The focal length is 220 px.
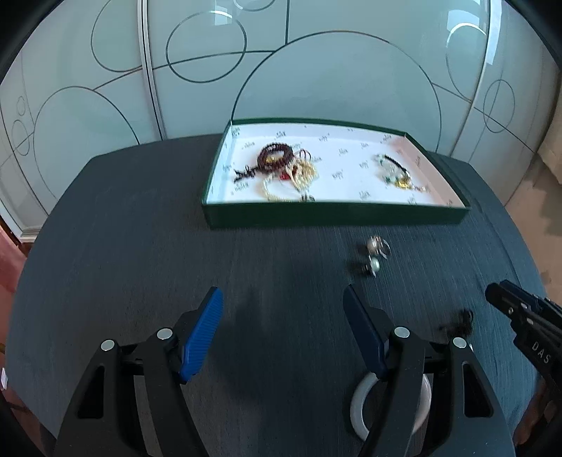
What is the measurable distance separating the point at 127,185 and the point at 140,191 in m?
0.043

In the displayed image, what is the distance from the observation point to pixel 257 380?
0.415 feet

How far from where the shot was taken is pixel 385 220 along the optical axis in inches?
8.51

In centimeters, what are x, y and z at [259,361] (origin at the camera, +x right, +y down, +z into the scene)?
(-1.7, 9.1, 13.6)

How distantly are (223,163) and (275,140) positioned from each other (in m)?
0.111

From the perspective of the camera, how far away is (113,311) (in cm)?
14.5

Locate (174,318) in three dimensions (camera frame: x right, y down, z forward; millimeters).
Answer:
(-89, 68, 151)

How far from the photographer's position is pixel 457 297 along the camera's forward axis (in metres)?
0.165

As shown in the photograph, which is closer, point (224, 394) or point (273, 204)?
point (224, 394)

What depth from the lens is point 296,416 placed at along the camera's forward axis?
0.359 feet

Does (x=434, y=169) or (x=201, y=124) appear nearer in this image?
(x=434, y=169)

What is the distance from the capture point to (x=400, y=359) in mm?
57

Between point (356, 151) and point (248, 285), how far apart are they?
27.9 centimetres

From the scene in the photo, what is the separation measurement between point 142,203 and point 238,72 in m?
0.277

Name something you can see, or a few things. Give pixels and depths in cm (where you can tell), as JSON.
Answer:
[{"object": "green tray", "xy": [334, 214], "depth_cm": 20.4}, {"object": "pearl strand", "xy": [305, 175]}, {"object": "dark red bead bracelet", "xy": [274, 158]}, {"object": "white bangle", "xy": [358, 397]}]

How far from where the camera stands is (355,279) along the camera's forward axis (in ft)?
0.594

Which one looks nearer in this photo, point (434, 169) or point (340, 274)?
point (340, 274)

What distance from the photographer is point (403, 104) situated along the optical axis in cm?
34.3
